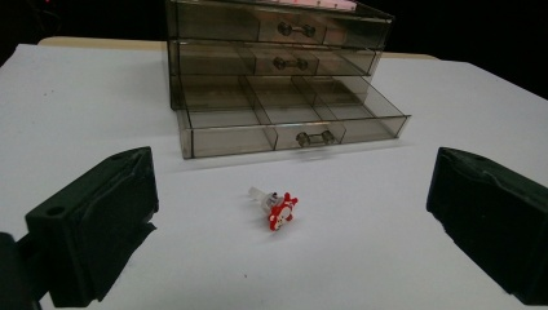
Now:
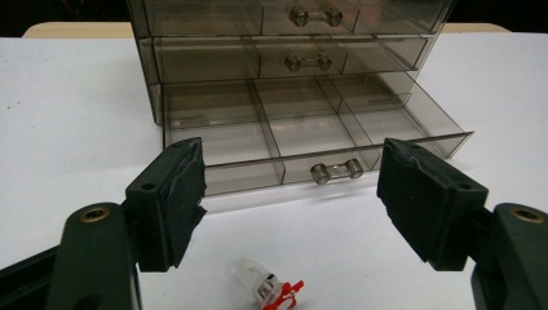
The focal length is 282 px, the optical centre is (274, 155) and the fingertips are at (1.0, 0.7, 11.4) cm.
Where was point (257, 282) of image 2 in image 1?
[265, 198]
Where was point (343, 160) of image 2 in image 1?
[319, 131]
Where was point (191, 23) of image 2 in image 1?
[208, 29]
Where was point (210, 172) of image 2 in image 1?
[218, 136]
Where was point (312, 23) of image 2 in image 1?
[294, 34]
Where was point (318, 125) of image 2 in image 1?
[298, 114]
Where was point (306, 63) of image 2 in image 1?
[289, 64]
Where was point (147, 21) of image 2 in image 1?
[177, 25]
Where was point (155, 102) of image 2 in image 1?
[174, 91]
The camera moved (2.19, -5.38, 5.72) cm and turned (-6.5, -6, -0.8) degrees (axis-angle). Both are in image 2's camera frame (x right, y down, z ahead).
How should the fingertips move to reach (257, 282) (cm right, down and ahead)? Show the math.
Match in image 1: (265, 198)
Lens distortion: small
Corrected for the turn = (265, 198) rotated by (6.5, 6, 0.8) degrees = (294, 166)
Shift in y = 166 - 282 = -116 px
Pixels from centre = 166 - 155 = 11 px
Depth = (focal length * move down - pixels from centre * move ahead) / shift = (282 * (-5.38) - 11 * 5.72) / (-116) = (-1517.16 - 62.92) / (-116) = -1580.08 / (-116) = 13.6 cm
Right of the camera = (x - centre x) * depth / focal length = (257 - 274) * 13.6 / 282 = -0.8 cm
Down from the camera = (y - centre y) * depth / focal length = (282 - 155) * 13.6 / 282 = 6.1 cm
From the fingertips = (right, down, depth) - fingertips = (-0.8, 6.1, 13.6) - (1.0, 0.7, 11.4) = (-1.8, 5.4, 2.2) cm
Is that point where the fingertips would close? no
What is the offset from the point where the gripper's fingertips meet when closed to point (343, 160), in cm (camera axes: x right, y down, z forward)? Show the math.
Match in image 1: (319, 131)
Lens distortion: small
Corrected for the turn = (319, 131) rotated by (6.5, 6, 0.8) degrees = (352, 98)
Shift in y = 98 - 160 = -62 px
Pixels from centre = 98 - 155 = -57 px
Depth = (focal length * move down - pixels from centre * move ahead) / shift = (282 * (-5.38) - (-57) * 5.72) / (-62) = (-1517.16 - (-326.04)) / (-62) = -1191.12 / (-62) = 19.2 cm
Right of the camera = (x - centre x) * depth / focal length = (343 - 274) * 19.2 / 282 = 4.7 cm
Down from the camera = (y - centre y) * depth / focal length = (160 - 155) * 19.2 / 282 = 0.3 cm
From the fingertips = (right, down, depth) - fingertips = (4.7, 0.3, 19.2) - (1.0, 0.7, 11.4) = (3.7, -0.4, 7.8) cm
Is that point where the fingertips would close? no
